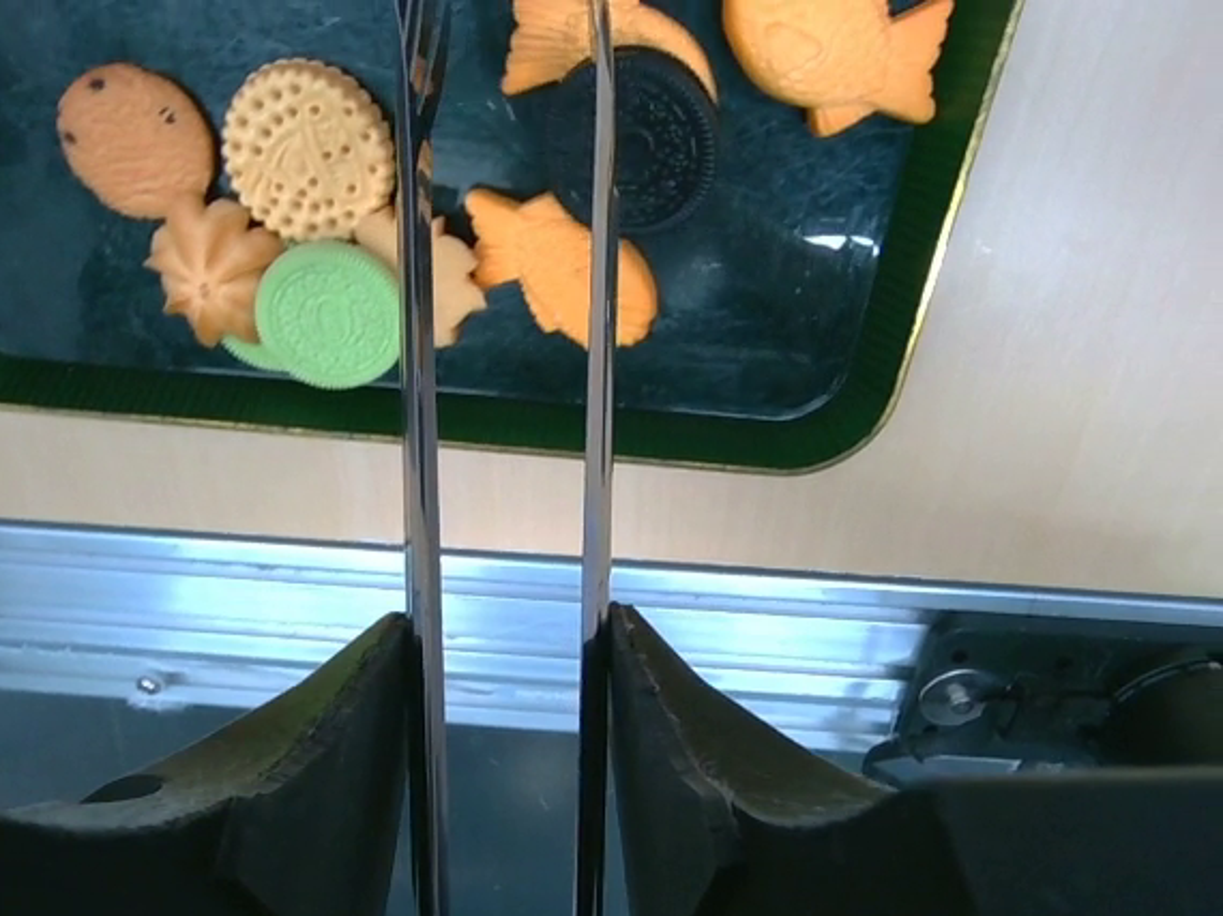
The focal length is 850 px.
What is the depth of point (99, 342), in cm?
27.5
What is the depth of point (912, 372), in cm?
26.5
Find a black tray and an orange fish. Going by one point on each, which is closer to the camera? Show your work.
Black tray: at (9, 284), depth ≈ 26.6 cm
Orange fish: at (840, 58), depth ≈ 20.4 cm
Comparison: 20.4 < 26.6
Answer: orange fish
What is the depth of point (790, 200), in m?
0.24
